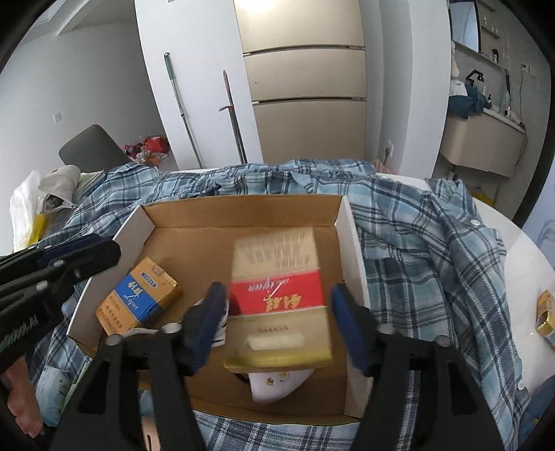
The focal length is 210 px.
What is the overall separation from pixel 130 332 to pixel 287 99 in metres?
0.987

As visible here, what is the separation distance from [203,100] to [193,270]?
5.066 ft

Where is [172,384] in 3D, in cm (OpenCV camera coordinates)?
(-3.2, 4.7, 4.7)

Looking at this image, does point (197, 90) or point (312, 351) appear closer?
point (312, 351)

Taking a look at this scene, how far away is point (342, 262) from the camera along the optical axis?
18.6 cm

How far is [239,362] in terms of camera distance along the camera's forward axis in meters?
0.089

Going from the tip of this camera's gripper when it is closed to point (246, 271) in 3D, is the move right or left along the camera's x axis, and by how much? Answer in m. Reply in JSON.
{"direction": "left", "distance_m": 0.018}

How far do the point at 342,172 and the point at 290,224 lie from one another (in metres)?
0.113

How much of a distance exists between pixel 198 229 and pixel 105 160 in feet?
3.016

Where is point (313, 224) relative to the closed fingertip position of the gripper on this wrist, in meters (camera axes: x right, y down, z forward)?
(0.037, -0.043, 0.090)

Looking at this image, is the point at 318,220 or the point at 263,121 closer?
the point at 318,220

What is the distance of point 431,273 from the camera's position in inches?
6.02

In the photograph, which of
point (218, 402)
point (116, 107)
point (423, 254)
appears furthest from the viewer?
point (116, 107)

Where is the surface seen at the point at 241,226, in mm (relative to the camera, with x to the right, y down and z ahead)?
(-39, -5, 232)

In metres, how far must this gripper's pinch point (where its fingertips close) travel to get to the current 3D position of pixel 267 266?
0.023

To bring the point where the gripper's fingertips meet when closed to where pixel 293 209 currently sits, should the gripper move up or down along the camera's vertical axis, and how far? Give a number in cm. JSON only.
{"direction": "up", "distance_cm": 5.8}

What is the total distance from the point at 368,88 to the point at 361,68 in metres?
0.586

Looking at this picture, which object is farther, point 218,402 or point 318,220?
point 318,220

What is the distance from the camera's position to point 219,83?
1182 millimetres

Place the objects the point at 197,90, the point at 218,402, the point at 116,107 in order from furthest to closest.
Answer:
the point at 116,107, the point at 197,90, the point at 218,402

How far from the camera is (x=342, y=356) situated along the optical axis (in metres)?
0.129

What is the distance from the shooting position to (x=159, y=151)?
2.419 metres

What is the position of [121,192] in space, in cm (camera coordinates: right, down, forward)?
(-28.3, -7.1, 31.0)

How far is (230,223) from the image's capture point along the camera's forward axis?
9.11 inches

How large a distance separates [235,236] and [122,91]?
3229 millimetres

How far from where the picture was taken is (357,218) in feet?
0.704

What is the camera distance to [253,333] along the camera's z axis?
0.096 metres
